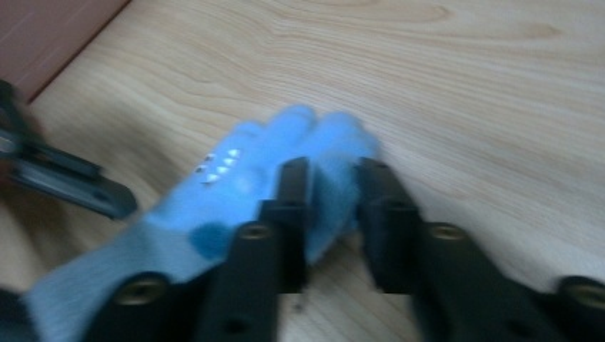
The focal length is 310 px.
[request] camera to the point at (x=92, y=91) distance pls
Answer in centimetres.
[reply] roughly 22.9 cm
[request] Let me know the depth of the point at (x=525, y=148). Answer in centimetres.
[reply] roughly 12.4 cm
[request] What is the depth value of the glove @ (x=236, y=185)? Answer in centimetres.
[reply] roughly 12.0 cm
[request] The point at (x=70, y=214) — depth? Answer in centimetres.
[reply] roughly 18.1 cm
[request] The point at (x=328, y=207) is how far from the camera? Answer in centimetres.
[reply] roughly 9.4 cm
